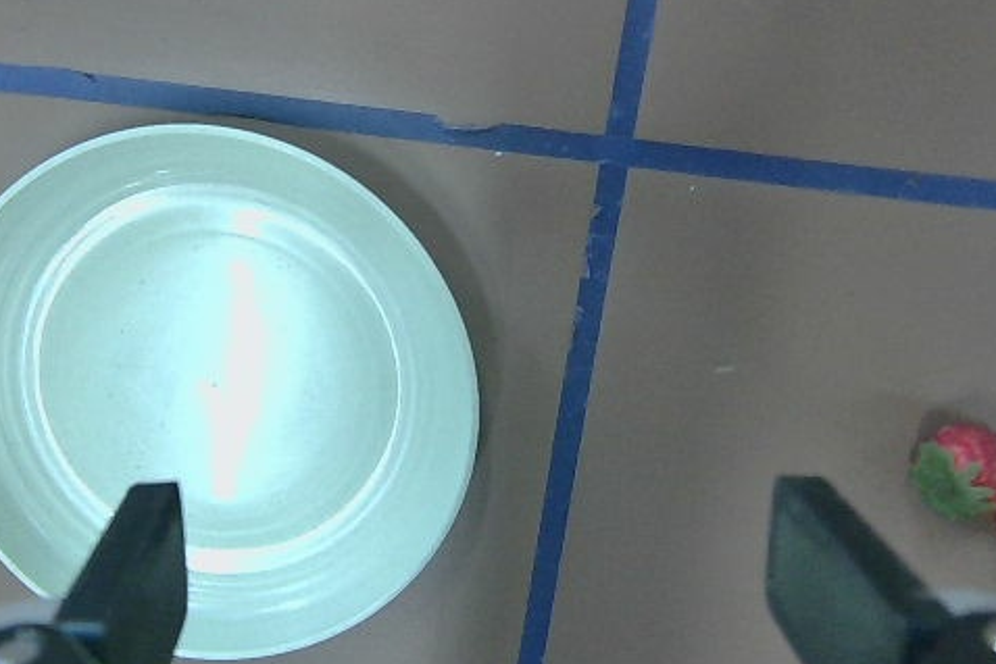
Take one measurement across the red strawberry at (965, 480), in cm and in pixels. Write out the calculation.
True span: about 3.1 cm
Endpoints: (965, 425), (965, 517)
Span in pixels = 517 - 425 = 92 px
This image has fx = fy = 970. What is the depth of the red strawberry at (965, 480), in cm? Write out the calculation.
Distance from the camera = focal length * true span / span in pixels = 970 * 3.1 / 92 = 32.7 cm
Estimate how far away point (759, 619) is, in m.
0.372
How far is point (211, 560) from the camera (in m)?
0.375
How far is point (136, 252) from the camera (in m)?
0.353
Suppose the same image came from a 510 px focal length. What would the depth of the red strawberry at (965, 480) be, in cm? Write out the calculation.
Distance from the camera = focal length * true span / span in pixels = 510 * 3.1 / 92 = 17.2 cm
